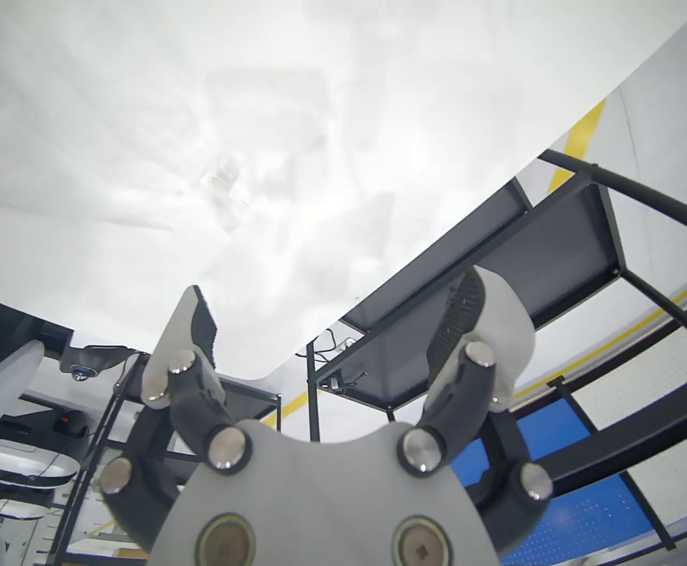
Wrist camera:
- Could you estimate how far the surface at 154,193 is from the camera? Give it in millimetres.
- 175 millimetres or so.
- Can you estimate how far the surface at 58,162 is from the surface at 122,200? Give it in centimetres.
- I get 4 centimetres.
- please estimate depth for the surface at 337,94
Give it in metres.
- Roughly 0.15 metres.
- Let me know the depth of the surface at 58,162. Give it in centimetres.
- Maybe 15 centimetres.
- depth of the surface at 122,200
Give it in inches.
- Roughly 7 inches.
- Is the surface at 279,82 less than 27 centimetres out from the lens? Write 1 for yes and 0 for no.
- 1
